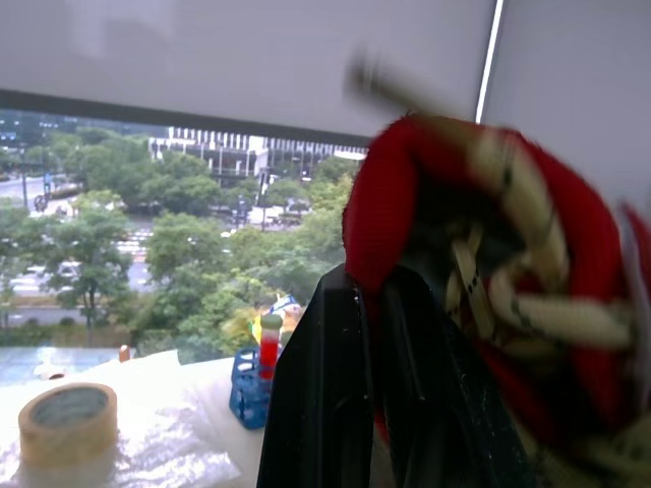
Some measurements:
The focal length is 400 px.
the blue rack seen at (252, 388) range from camera: 533 mm
the surface at (286, 371) range from camera: 67 mm
the tape roll seen at (66, 421) range from camera: 433 mm
the surface at (550, 305) range from camera: 66 mm
